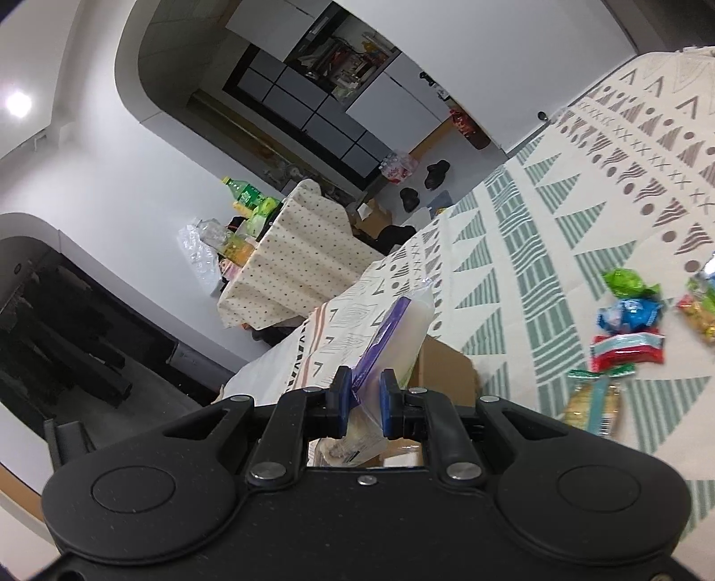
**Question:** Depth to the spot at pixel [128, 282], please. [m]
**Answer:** about 1.49 m

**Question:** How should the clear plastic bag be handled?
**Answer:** Grip it firmly by the top edge and lift slowly.

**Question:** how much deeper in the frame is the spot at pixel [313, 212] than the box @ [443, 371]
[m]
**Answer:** about 0.75 m

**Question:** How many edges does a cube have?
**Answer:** 12 edges

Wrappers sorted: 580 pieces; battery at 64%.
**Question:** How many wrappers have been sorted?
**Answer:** 580 pieces

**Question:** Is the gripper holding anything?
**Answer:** Yes, its blue-tipped fingers are closed on a clear plastic bag with a purple strip.

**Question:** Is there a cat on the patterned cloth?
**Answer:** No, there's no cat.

